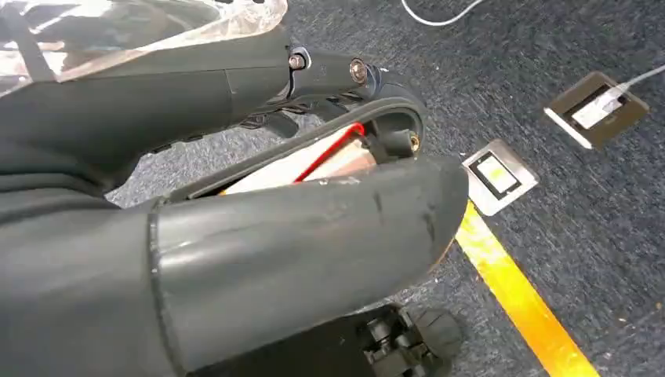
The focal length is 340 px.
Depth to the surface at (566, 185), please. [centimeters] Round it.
The camera sees the surface at (566, 185) at a depth of 58 centimeters.
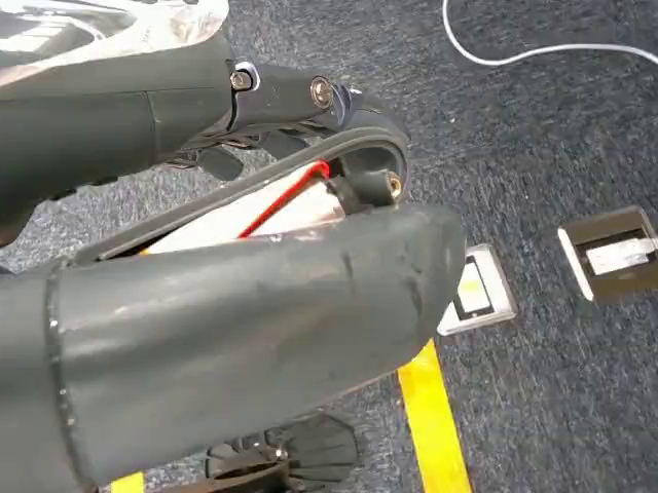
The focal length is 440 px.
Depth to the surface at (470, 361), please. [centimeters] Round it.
The camera sees the surface at (470, 361) at a depth of 63 centimeters.
